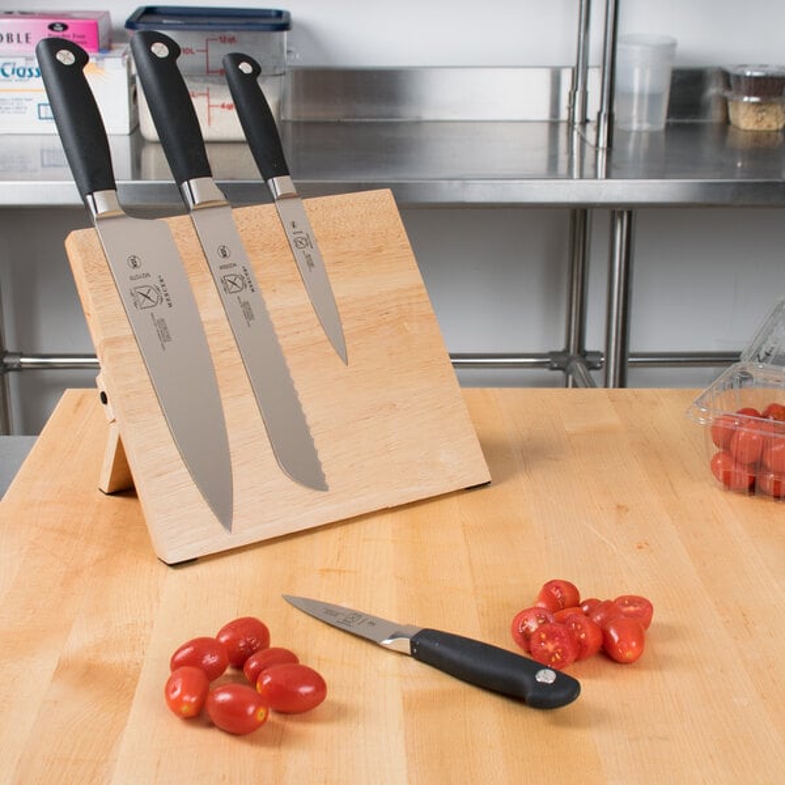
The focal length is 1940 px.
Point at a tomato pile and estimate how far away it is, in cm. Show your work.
Location: (246, 695)
Edge pixels: (169, 675), (326, 684)
Span in the image = √((326 − 169)² + (684 − 675)²) = 157 px
Real span ≈ 8.4 cm
Depth = focal length × real span ÷ span in the image = 1940 × 8.4 ÷ 157 = 103.8 cm
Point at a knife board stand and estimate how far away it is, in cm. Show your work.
Location: (344, 406)
Edge pixels: (109, 418), (446, 355)
Span in the image = √((446 − 109)² + (418 − 355)²) = 343 px
Real span ≈ 22.3 cm
Depth = focal length × real span ÷ span in the image = 1940 × 22.3 ÷ 343 = 126.1 cm
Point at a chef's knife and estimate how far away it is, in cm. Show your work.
Location: (145, 281)
Edge pixels: (47, 38), (228, 529)
Span in the image = √((228 − 47)² + (529 − 38)²) = 523 px
Real span ≈ 32.6 cm
Depth = focal length × real span ÷ span in the image = 1940 × 32.6 ÷ 523 = 120.9 cm
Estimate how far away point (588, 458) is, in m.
1.332
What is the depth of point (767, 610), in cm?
113.2
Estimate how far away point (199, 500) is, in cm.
119.8
